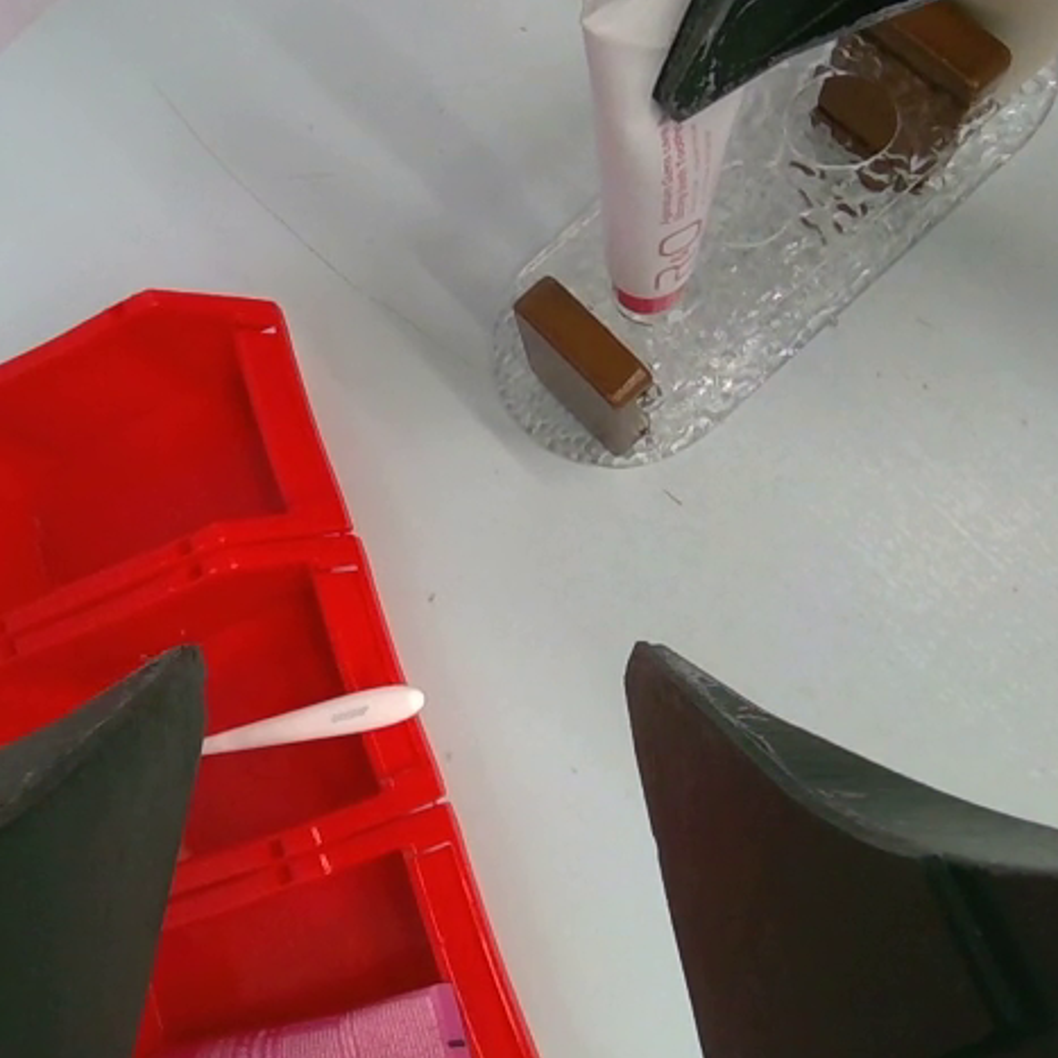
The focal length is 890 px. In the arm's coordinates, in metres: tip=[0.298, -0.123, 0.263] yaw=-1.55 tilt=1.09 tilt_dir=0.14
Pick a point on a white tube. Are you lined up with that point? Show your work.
White tube: at (660, 164)
Where the gripper would land if lowered vertically: (555, 687)
Error right in the picture: about 0.050 m
Error up in the picture: about 0.133 m
Picture right, in the arm's axes = (cos(yaw), sin(yaw)) = (cos(-1.55), sin(-1.55)) = (0.021, -1.000)
Picture up, in the arm's axes = (-sin(yaw), cos(yaw)) = (1.000, 0.021)
Move = error right * picture right + error up * picture up = 0.050 * (0.021, -1.000) + 0.133 * (1.000, 0.021) = (0.134, -0.047) m
New position = tip + move = (0.298, -0.123) + (0.134, -0.047) = (0.432, -0.170) m
Distance to move = sqrt(0.134^2 + (-0.047)^2) = 0.142 m
Lined up (within 0.02 m)? 0.142 >= 0.02, so no
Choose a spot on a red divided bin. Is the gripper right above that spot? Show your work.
Red divided bin: at (123, 497)
Where the gripper would land if lowered vertically: (555, 687)
Error right in the picture: about -0.214 m
Error up in the picture: about 0.098 m
Picture right, in the arm's axes = (cos(yaw), sin(yaw)) = (cos(-1.55), sin(-1.55)) = (0.021, -1.000)
Picture up, in the arm's axes = (-sin(yaw), cos(yaw)) = (1.000, 0.021)
Move = error right * picture right + error up * picture up = -0.214 * (0.021, -1.000) + 0.098 * (1.000, 0.021) = (0.094, 0.216) m
New position = tip + move = (0.298, -0.123) + (0.094, 0.216) = (0.392, 0.093) m
Distance to move = sqrt(0.094^2 + 0.216^2) = 0.236 m
Lined up (within 0.02 m)? 0.236 >= 0.02, so no
